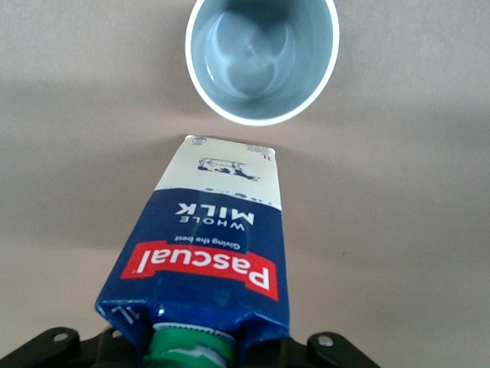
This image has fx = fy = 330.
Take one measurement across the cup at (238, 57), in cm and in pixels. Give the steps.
True size: about 7.9 cm
Edge pixels: (185, 57), (336, 57)
Apparent size = 336 - 185 = 151 px
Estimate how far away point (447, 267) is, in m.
0.33
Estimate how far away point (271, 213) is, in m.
0.14
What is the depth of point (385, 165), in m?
0.29
